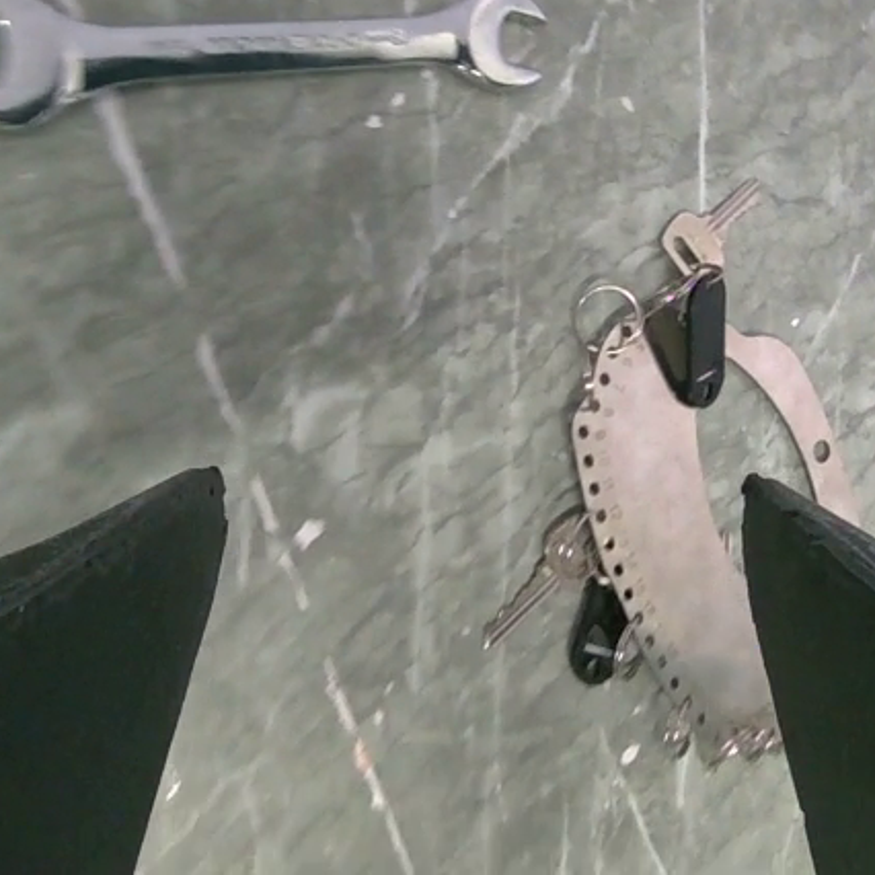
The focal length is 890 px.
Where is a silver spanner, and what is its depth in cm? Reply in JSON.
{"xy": [68, 58], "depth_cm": 22.1}
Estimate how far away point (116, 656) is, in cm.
10.8
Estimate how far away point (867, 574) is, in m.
0.099
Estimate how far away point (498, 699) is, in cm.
28.4
